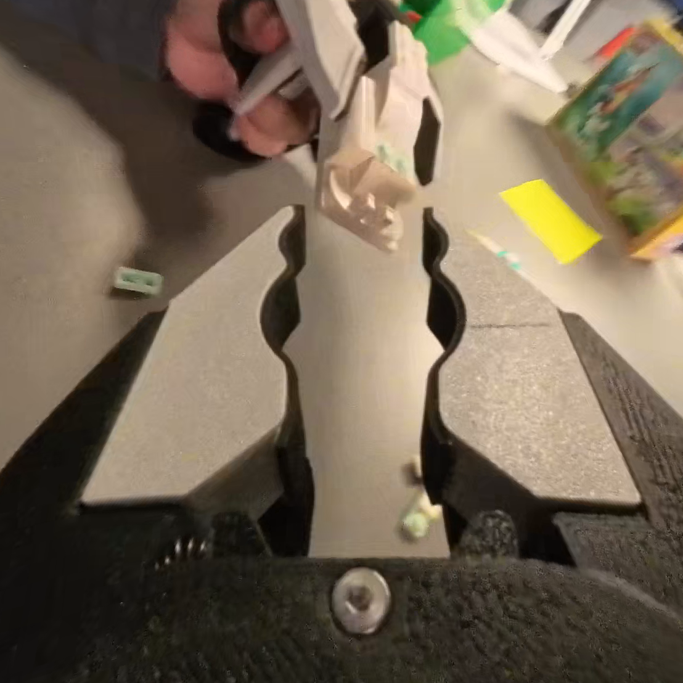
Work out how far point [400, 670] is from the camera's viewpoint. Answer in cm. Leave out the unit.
5.1

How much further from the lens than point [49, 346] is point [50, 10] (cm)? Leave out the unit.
7.0

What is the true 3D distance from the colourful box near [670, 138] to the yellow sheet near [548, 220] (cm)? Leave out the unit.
14.3

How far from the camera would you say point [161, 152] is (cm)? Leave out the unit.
24.2

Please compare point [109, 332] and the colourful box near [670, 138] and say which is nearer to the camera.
point [109, 332]

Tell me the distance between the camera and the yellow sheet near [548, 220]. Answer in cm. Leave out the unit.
40.2

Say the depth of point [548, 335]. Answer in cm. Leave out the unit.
8.8

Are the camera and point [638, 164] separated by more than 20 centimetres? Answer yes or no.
Yes.

